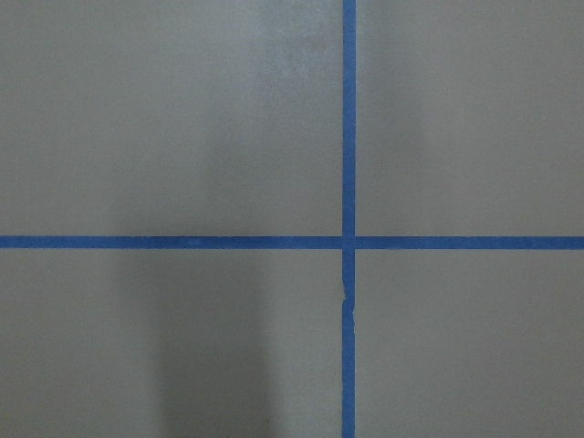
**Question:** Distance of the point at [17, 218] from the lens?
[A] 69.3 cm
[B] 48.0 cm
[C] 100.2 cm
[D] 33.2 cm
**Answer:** D

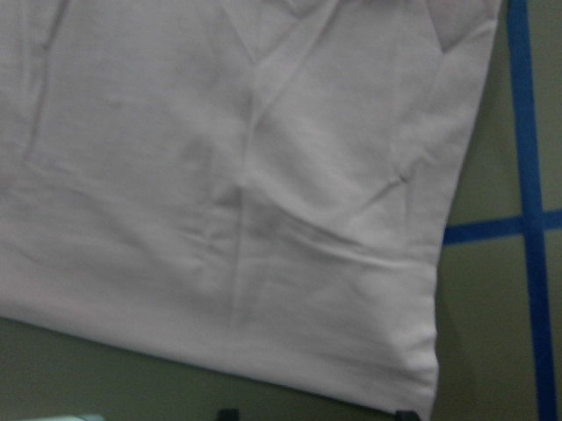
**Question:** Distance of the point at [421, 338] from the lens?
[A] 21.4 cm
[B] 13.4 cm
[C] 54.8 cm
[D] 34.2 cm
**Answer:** A

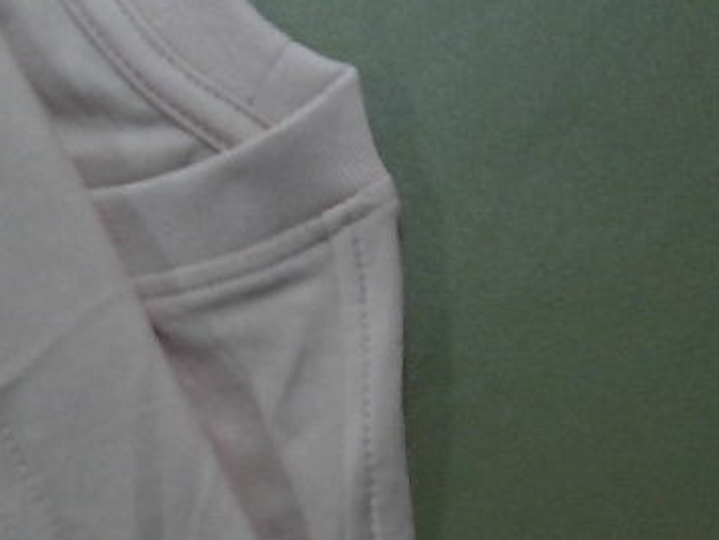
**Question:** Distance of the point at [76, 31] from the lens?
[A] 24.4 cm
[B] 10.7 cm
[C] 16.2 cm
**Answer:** C

